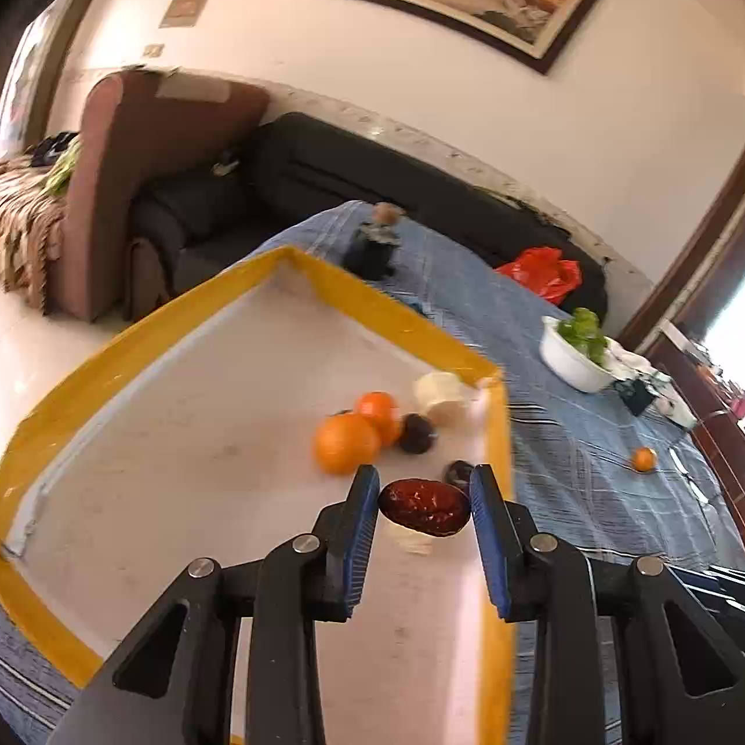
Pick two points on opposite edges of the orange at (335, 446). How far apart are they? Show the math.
Physical size ≈ 3.7 cm
Endpoints: (314, 457), (374, 428)
Size in pixels = √((374 - 314)² + (457 - 428)²) = 67 px
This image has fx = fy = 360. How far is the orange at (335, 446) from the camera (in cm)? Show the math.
Distance from the camera = focal length × physical size / size in pixels = 360 × 3.7 / 67 = 19.9 cm
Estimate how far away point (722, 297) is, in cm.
126.8
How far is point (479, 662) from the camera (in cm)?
13.4
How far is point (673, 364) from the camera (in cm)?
131.7
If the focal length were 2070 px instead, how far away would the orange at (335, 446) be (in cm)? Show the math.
Distance from the camera = focal length × physical size / size in pixels = 2070 × 3.7 / 67 = 114.3 cm
